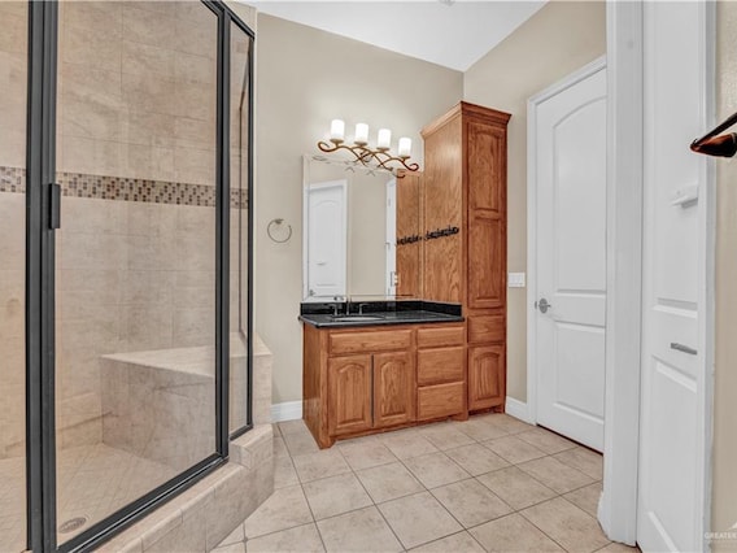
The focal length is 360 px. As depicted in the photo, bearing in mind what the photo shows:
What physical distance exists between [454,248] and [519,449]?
142 centimetres

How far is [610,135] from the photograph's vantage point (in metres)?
1.47

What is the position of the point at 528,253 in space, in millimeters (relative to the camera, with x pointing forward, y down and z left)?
(2701, -167, -1179)

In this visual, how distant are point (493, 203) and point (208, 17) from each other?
2.19 metres

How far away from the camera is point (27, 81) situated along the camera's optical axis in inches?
41.8

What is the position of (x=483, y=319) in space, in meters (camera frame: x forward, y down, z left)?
(2.83, 0.34, -0.89)

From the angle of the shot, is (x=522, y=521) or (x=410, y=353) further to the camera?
(x=410, y=353)

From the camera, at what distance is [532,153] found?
2.69m

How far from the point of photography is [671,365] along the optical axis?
117 cm

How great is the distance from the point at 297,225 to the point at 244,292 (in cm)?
102

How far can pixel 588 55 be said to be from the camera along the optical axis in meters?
2.32

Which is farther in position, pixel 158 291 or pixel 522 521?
pixel 158 291

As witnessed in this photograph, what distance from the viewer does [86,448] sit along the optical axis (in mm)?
1570

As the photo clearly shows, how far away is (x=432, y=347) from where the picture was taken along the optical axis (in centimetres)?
262

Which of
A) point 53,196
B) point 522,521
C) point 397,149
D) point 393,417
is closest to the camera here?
point 53,196

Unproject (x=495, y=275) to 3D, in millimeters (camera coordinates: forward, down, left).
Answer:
(2874, -5, -992)

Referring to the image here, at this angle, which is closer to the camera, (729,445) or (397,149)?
(729,445)

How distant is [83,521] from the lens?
3.76 ft

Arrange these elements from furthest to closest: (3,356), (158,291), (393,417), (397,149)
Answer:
(397,149) → (393,417) → (158,291) → (3,356)

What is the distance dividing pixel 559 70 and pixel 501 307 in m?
1.71

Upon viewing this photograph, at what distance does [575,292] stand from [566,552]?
4.95 feet

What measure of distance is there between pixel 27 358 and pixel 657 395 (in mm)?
2015

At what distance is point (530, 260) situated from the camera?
2693mm
